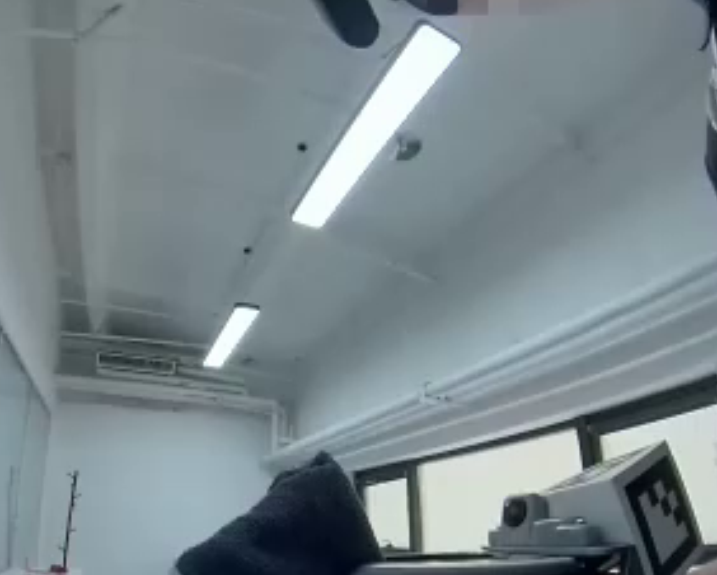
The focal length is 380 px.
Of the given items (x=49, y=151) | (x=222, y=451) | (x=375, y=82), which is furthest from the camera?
(x=222, y=451)

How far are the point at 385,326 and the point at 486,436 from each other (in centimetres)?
130.2

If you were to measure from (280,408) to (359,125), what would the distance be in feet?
11.03

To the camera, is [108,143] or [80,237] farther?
[80,237]

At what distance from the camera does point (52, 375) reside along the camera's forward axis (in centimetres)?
282.3

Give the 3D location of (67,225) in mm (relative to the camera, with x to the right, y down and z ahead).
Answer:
(-2131, -627, 2493)

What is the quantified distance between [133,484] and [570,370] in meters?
3.94

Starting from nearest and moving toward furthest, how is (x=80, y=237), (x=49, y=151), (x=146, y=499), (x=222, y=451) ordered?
(x=49, y=151) → (x=80, y=237) → (x=146, y=499) → (x=222, y=451)

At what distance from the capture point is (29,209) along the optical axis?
202.0 cm

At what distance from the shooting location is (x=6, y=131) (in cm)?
153.2

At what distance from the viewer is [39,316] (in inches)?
93.94

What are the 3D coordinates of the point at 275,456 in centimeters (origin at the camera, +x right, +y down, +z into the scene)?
(-86.7, 185.3, 391.8)

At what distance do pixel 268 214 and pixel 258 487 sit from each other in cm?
305.2

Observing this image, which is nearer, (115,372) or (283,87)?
(283,87)

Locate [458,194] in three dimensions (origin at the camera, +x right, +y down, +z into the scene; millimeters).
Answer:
(706, -660, 2907)

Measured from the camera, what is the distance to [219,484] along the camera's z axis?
3.67 m

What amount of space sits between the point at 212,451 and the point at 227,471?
302mm

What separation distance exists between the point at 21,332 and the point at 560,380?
11.825 feet

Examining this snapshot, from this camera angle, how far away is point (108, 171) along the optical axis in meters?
2.31

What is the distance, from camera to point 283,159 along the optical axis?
2593 mm

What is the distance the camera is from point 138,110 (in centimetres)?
209.1

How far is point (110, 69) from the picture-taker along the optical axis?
1861mm

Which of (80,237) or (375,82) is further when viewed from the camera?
(80,237)
